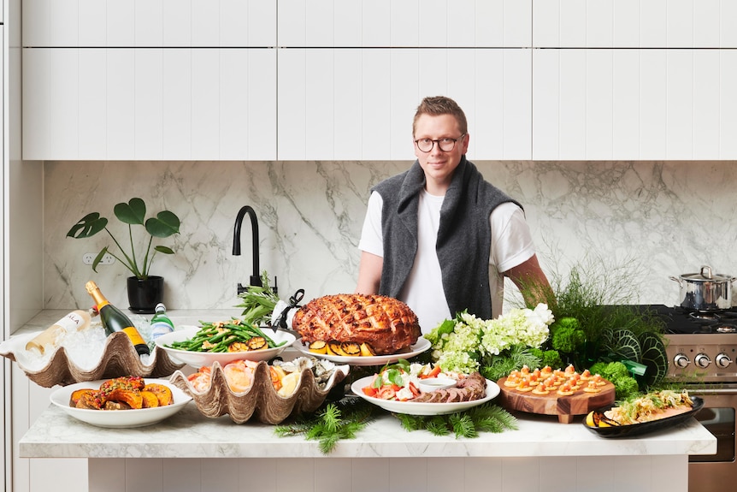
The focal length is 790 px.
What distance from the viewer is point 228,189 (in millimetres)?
3568

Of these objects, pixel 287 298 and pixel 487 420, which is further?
pixel 287 298

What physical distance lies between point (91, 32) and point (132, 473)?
206cm

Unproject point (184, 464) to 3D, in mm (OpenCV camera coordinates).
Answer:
(-380, 450, 1634)

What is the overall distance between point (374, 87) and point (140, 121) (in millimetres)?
941

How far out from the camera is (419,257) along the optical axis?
2.61m

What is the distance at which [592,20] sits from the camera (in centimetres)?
316

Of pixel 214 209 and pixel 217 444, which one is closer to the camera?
pixel 217 444

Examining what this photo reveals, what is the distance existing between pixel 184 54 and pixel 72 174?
838 millimetres

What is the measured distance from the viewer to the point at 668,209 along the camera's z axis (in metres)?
3.62

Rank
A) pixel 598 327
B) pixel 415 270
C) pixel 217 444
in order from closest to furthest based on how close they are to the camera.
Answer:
pixel 217 444 < pixel 598 327 < pixel 415 270

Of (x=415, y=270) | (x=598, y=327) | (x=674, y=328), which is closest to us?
(x=598, y=327)

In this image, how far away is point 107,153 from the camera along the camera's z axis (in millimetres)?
3156

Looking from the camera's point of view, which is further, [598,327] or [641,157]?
[641,157]

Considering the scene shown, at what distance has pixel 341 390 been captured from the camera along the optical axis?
5.30ft

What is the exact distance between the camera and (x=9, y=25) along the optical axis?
9.77 feet

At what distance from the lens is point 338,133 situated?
3.17 meters

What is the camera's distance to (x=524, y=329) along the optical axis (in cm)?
173

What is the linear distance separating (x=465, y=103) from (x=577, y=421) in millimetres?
1841

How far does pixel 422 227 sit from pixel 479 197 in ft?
0.68

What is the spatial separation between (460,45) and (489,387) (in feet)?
6.23

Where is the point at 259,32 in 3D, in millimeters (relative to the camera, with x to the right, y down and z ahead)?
(-432, -846, 3135)

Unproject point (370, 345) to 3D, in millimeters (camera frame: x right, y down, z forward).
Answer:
(5, 210, 1677)
